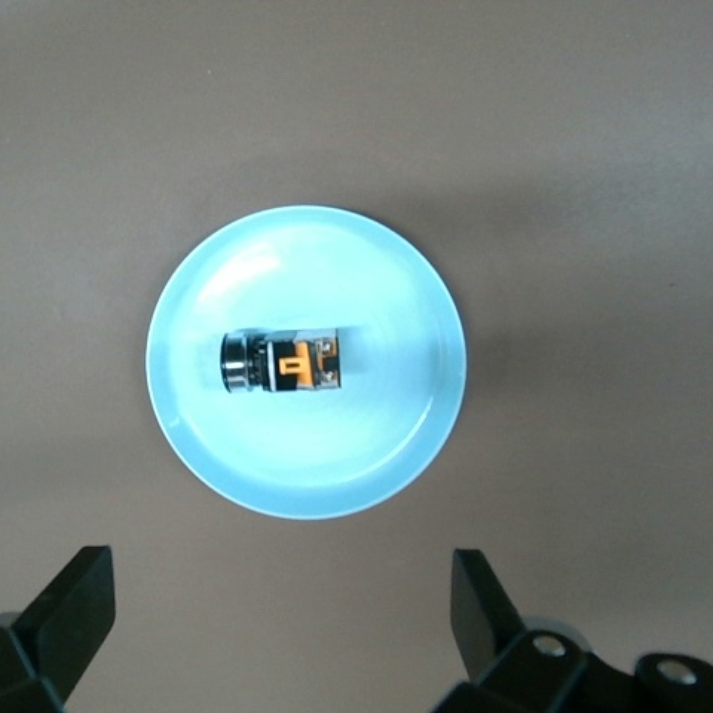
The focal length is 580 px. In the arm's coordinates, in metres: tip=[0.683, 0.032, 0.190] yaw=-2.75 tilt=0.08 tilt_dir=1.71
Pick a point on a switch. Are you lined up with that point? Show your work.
Switch: at (284, 364)
Where the gripper would land: (307, 413)
Offset right in the image ≈ -0.010 m
Offset up in the image ≈ 0.037 m
Image right, in the arm's axes = (cos(yaw), sin(yaw)) = (cos(-2.75), sin(-2.75)) = (-0.924, -0.382)
Image up, in the arm's axes = (-sin(yaw), cos(yaw)) = (0.382, -0.924)
Move = offset right · image right + offset up · image up = -0.010 · (-0.924, -0.382) + 0.037 · (0.382, -0.924) = (0.023, -0.030) m
New position = tip + move = (0.683, 0.032) + (0.023, -0.030) = (0.706, 0.002) m
Length of the move = √(0.023² + (-0.030)²) = 0.038 m
Lined up (within 0.02 m)? 0.038 ≥ 0.02, so no
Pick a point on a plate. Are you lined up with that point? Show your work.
Plate: at (403, 431)
Where the gripper would land: (307, 413)
Offset right in the image ≈ 0.059 m
Offset up in the image ≈ -0.012 m
Image right, in the arm's axes = (cos(yaw), sin(yaw)) = (cos(-2.75), sin(-2.75)) = (-0.924, -0.382)
Image up, in the arm's axes = (-sin(yaw), cos(yaw)) = (0.382, -0.924)
Move = offset right · image right + offset up · image up = 0.059 · (-0.924, -0.382) + (-0.012) · (0.382, -0.924) = (-0.059, -0.011) m
New position = tip + move = (0.683, 0.032) + (-0.059, -0.011) = (0.624, 0.021) m
Length of the move = √((-0.059)² + (-0.011)²) = 0.060 m
Lined up (within 0.02 m)? 0.060 ≥ 0.02, so no
